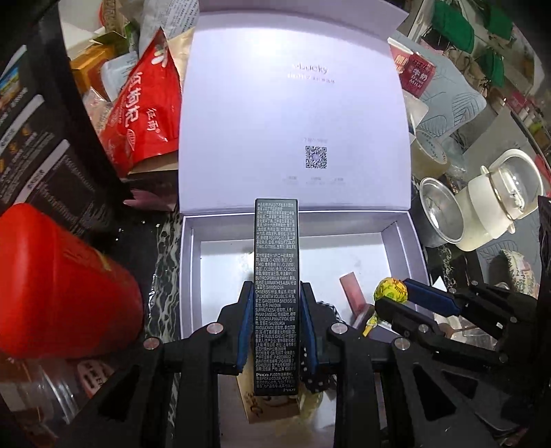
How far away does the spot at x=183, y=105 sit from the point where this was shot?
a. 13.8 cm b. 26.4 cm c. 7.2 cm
a
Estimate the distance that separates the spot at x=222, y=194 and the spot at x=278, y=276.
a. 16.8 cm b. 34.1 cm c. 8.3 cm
c
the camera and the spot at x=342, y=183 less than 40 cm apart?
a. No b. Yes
b
